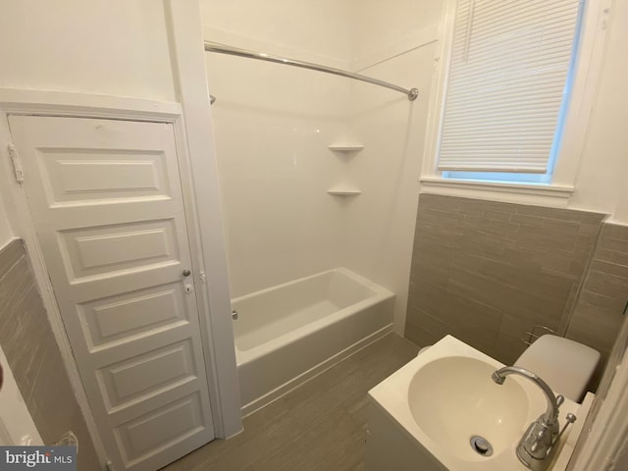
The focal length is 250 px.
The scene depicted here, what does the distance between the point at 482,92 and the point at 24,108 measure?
2.03 metres

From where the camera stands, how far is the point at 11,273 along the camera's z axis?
68 cm

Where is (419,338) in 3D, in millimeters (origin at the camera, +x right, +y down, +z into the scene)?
(862, 838, 2072)

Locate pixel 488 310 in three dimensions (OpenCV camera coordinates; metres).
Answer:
(1.10, 0.48, 1.61)

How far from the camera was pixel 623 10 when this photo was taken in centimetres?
104

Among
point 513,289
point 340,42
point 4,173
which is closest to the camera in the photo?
point 4,173

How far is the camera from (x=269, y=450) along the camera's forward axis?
137cm

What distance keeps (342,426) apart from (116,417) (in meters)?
1.16

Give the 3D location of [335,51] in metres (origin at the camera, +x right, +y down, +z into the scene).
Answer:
(0.18, -1.55, 2.13)

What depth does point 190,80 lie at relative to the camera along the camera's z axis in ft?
3.13

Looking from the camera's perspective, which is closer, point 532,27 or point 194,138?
point 194,138

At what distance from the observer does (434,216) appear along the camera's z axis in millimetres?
1791

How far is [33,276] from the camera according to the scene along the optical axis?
83 cm

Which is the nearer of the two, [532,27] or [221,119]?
[532,27]

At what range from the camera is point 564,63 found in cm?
119

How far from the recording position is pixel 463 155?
63.1 inches

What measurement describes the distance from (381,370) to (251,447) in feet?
3.28

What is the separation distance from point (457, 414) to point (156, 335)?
1.23m

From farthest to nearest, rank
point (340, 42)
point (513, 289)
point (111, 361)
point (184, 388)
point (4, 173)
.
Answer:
point (340, 42)
point (513, 289)
point (184, 388)
point (111, 361)
point (4, 173)

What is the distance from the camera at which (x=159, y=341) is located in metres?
1.12

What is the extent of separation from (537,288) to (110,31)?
7.20 ft

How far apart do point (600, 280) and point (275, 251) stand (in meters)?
2.00

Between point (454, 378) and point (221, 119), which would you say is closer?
point (454, 378)
